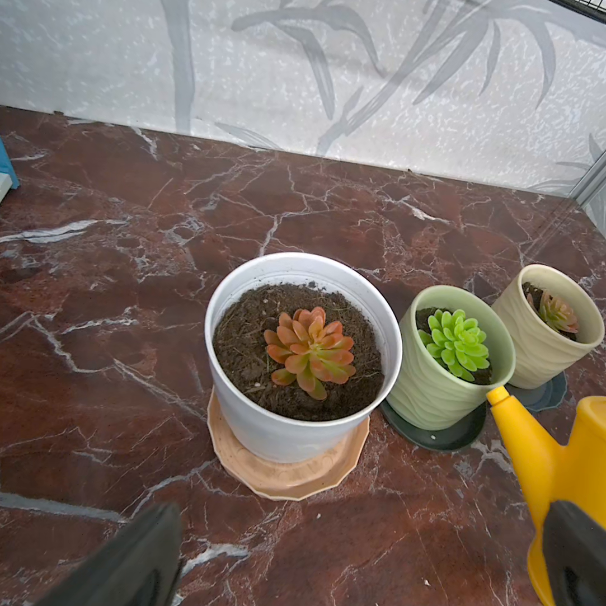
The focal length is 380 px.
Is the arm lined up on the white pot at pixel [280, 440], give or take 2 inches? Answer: no
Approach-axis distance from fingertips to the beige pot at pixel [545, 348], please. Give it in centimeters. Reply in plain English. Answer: The gripper's remaining advance to be level with the beige pot at pixel [545, 348] is 26 centimeters.
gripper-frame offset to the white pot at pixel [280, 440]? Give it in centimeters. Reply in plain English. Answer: The TCP reaches the white pot at pixel [280, 440] after a tool-frame translation of 5 centimeters left, 8 centimeters down and 11 centimeters forward.
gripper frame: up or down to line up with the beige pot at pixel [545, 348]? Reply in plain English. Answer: To aim directly at the beige pot at pixel [545, 348], the end effector must shift, in its own frame, down.
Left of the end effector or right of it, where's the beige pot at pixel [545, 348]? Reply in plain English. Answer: The lateral correction needed for the beige pot at pixel [545, 348] is to the right.
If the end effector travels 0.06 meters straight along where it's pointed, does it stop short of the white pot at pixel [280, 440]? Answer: yes
